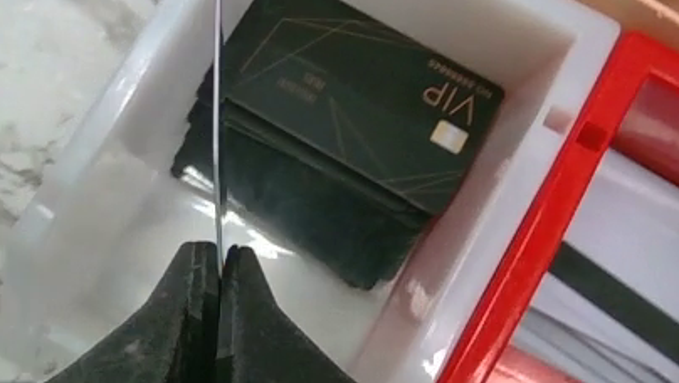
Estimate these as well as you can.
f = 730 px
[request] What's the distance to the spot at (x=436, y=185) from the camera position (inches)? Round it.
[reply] 10in
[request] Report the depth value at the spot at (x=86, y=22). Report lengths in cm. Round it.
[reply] 28cm
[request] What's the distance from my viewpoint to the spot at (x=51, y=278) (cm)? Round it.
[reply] 21cm
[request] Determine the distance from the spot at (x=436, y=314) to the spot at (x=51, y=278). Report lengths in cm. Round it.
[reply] 11cm
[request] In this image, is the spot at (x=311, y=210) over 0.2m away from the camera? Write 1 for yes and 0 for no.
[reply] 1
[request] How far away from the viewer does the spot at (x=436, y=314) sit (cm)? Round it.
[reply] 20cm
